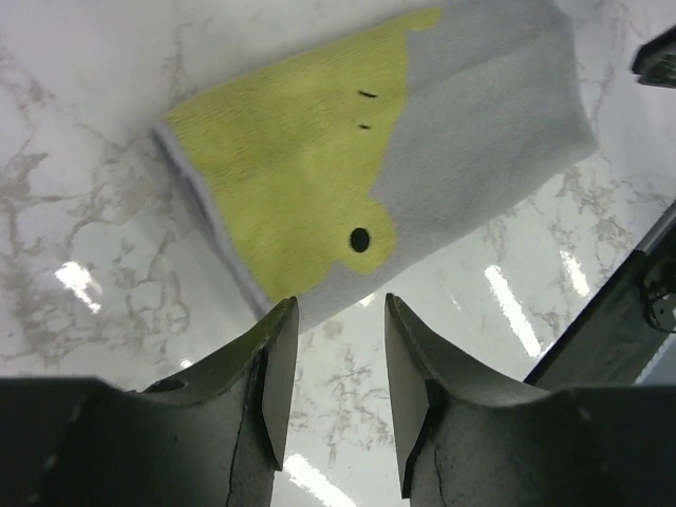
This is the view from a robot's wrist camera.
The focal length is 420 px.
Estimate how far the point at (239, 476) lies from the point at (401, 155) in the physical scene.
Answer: 0.204 meters.
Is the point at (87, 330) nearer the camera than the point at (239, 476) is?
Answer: Nope.
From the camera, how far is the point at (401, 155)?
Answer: 0.242 meters.
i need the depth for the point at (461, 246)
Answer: 0.297 meters.
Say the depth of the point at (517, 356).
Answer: 0.344 meters.
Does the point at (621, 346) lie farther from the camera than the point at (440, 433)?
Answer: Yep.
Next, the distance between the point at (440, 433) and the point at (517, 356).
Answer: 0.312 meters.
